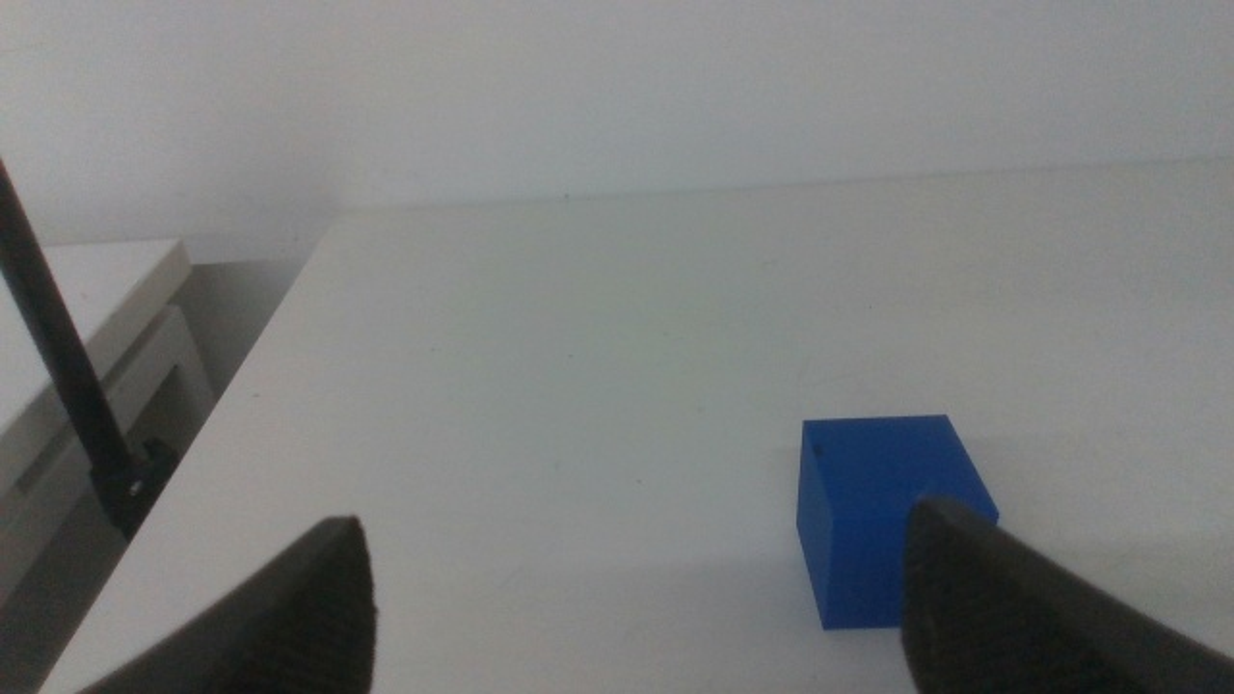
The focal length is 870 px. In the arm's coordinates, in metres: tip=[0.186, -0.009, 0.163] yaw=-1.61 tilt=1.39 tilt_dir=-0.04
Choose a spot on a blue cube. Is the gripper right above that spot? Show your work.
Blue cube: at (880, 461)
Spot straight below the gripper: below the image
Offset right in the image ≈ 0.080 m
Offset up in the image ≈ 0.142 m
Image right, in the arm's axes = (cos(yaw), sin(yaw)) = (cos(-1.61), sin(-1.61)) = (-0.039, -0.999)
Image up, in the arm's axes = (-sin(yaw), cos(yaw)) = (0.999, -0.039)
Move = offset right × image right + offset up × image up = 0.080 × (-0.039, -0.999) + 0.142 × (0.999, -0.039) = (0.139, -0.085) m
New position = tip + move = (0.186, -0.009) + (0.139, -0.085) = (0.325, -0.094) m
Length of the move = √(0.139² + (-0.085)²) = 0.163 m
Lined up (within 0.02 m)? 0.163 ≥ 0.02, so no
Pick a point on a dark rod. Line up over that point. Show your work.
Dark rod: at (27, 276)
Spot straight below the gripper: below the image
Offset right in the image ≈ -0.281 m
Offset up in the image ≈ 0.283 m
Image right, in the arm's axes = (cos(yaw), sin(yaw)) = (cos(-1.61), sin(-1.61)) = (-0.039, -0.999)
Image up, in the arm's axes = (-sin(yaw), cos(yaw)) = (0.999, -0.039)
Move = offset right × image right + offset up × image up = -0.281 × (-0.039, -0.999) + 0.283 × (0.999, -0.039) = (0.294, 0.270) m
New position = tip + move = (0.186, -0.009) + (0.294, 0.270) = (0.480, 0.261) m
Length of the move = √(0.294² + 0.270²) = 0.399 m
Lined up to begin with (within 0.02 m)? 0.399 ≥ 0.02, so no
